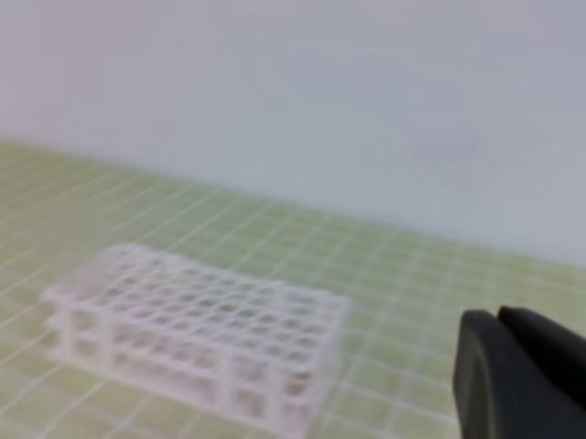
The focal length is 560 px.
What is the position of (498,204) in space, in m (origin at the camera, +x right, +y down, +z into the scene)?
(0.274, -0.039, 0.714)

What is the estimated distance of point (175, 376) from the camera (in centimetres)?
47.9

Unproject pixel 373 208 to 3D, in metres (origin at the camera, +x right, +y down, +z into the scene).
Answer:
(0.128, -0.037, 0.791)

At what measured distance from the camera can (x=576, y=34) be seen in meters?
0.59

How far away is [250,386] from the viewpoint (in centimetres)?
44.0

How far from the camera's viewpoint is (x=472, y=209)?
0.73 meters

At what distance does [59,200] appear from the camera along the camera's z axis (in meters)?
0.81

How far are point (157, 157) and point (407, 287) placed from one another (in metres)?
0.49

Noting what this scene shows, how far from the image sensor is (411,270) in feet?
2.20

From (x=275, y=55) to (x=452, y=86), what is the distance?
24.2 centimetres

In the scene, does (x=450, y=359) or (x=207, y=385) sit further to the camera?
(x=450, y=359)

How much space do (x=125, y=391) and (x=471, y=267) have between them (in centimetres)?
42.8

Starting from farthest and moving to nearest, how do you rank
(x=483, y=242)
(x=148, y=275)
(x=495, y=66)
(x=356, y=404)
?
(x=483, y=242) > (x=495, y=66) > (x=148, y=275) > (x=356, y=404)

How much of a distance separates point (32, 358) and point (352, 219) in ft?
1.48

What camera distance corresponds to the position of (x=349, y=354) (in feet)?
1.71

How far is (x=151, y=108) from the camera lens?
0.89 metres

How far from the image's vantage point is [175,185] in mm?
877

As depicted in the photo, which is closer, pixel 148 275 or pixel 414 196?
pixel 148 275

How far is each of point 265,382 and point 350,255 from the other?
0.29 metres

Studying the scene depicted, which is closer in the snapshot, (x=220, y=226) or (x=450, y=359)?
(x=450, y=359)

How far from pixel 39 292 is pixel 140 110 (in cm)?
40.7

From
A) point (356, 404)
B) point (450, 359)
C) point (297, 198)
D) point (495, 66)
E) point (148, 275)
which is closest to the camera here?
point (356, 404)

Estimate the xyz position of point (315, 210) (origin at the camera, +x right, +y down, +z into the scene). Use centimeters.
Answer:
(4.7, -3.5, 81.0)
